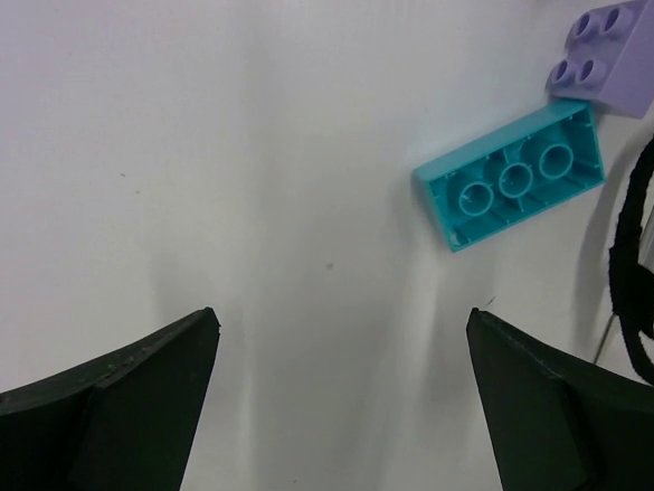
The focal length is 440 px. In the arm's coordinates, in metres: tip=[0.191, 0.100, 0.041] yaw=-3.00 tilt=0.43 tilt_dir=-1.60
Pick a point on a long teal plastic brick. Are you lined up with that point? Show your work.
Long teal plastic brick: pixel (540, 161)
Where the gripper would land: (338, 270)
Error right in the picture ≈ 0.074 m
Error up in the picture ≈ 0.048 m
Picture right, in the arm's axes = (cos(yaw), sin(yaw)) = (cos(-3.00), sin(-3.00)) = (-0.990, -0.141)
Picture up, in the arm's axes = (-sin(yaw), cos(yaw)) = (0.141, -0.990)
Move = error right · picture right + error up · picture up = 0.074 · (-0.990, -0.141) + 0.048 · (0.141, -0.990) = (-0.066, -0.058) m
New position = tip + move = (0.191, 0.100) + (-0.066, -0.058) = (0.125, 0.042) m
Length of the move = √((-0.066)² + (-0.058)²) = 0.088 m
Lined up (within 0.02 m)? 0.088 ≥ 0.02, so no
